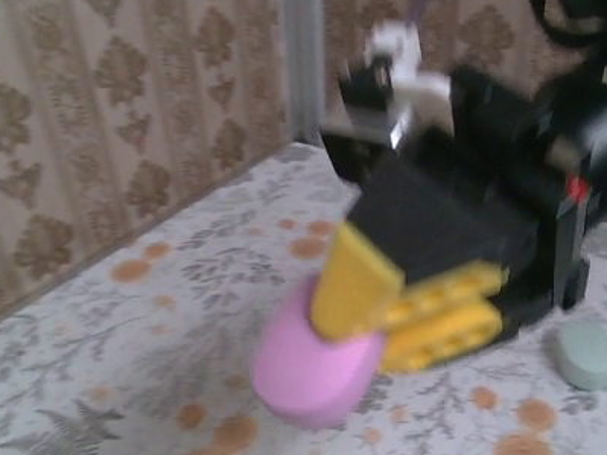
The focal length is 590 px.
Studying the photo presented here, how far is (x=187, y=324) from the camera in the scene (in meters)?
0.53

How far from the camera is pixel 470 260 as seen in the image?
0.601 ft

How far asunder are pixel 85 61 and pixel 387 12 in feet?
1.22

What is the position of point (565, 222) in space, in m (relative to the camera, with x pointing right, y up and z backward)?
(0.084, 0.001, -0.187)

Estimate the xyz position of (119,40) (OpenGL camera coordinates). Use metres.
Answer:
(-0.186, 0.189, -0.624)

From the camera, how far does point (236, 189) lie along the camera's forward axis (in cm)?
74.3

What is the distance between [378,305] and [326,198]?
0.53 m

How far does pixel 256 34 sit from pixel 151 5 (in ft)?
0.57

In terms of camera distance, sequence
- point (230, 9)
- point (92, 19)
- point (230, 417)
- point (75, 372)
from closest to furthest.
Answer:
1. point (230, 417)
2. point (75, 372)
3. point (92, 19)
4. point (230, 9)

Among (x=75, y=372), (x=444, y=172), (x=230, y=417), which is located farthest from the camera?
(x=75, y=372)

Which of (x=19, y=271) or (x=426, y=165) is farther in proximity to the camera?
(x=19, y=271)

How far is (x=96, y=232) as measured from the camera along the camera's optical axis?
66.1 cm

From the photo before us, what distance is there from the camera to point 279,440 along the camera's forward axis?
414 millimetres

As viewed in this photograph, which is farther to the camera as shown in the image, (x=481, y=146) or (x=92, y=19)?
(x=92, y=19)

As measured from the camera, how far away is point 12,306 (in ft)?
1.94

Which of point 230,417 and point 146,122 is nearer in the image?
point 230,417

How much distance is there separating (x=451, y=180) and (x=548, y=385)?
307mm

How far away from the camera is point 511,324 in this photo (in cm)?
22.4

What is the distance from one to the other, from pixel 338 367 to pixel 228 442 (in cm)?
24.7

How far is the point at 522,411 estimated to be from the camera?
423mm

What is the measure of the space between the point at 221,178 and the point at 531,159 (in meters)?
0.64

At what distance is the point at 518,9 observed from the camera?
661 mm

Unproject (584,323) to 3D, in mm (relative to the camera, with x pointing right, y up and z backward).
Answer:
(228, -77, -464)
